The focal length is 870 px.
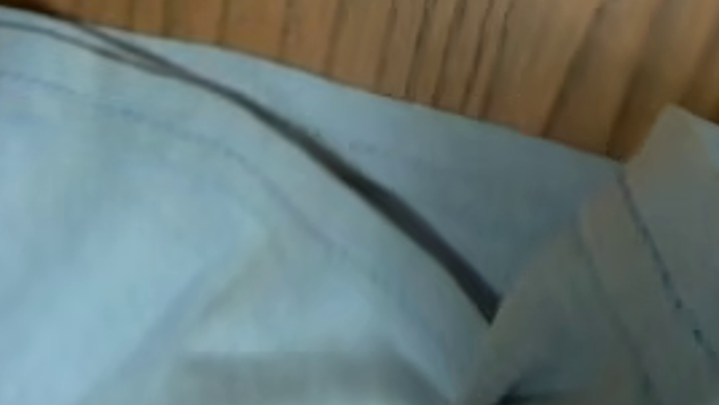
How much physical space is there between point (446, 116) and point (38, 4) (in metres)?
0.081

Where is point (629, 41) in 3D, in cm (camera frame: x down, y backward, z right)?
(-2.4, -12.7, 4.1)

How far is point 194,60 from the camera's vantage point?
0.157 m

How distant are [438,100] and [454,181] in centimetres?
1.3

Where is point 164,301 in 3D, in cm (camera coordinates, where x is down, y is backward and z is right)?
(1.8, -17.0, -3.6)

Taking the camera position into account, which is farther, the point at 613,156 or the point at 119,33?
the point at 119,33

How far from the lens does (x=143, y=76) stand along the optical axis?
0.159 meters

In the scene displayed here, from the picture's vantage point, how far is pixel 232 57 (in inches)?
6.05

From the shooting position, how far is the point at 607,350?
0.454 feet

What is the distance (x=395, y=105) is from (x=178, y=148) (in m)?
0.041

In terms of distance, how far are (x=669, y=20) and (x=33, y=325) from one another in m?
0.135

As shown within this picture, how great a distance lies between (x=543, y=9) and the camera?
0.131 m

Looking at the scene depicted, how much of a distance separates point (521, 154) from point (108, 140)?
3.00 inches

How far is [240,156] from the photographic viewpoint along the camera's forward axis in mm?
155

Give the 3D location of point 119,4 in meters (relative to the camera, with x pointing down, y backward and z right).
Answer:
(-0.036, -0.161, -0.042)

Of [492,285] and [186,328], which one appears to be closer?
[492,285]

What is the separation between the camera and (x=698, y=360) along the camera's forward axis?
0.133 metres

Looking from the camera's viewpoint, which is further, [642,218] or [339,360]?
[339,360]

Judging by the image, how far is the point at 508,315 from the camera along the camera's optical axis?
0.143m

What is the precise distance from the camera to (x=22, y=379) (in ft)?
0.620
